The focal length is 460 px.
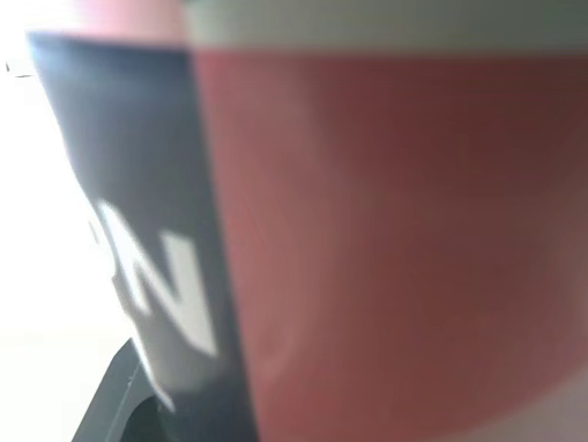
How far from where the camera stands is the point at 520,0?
3.9 cm

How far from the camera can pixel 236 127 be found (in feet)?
0.151

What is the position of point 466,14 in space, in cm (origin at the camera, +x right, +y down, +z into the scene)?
(1.5, -1.9, 4.0)

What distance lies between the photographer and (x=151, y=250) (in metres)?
0.056

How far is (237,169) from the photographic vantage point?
4.7cm

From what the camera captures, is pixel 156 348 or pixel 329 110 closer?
pixel 329 110

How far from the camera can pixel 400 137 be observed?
0.043m

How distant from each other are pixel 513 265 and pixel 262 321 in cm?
2.8

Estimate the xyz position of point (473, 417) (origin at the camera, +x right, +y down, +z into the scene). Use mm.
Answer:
(22, 24, 53)

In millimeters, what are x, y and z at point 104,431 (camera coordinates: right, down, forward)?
(-26, 29, 64)

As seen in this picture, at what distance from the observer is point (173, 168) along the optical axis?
0.049m

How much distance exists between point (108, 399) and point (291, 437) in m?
0.029

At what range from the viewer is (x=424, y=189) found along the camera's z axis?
4.4cm

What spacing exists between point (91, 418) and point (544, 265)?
2.48 inches

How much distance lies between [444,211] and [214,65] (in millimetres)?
27

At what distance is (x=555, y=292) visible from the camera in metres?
0.047

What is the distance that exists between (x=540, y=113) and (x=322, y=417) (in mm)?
42

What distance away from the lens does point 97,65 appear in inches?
1.98

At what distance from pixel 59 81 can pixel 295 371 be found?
44 millimetres
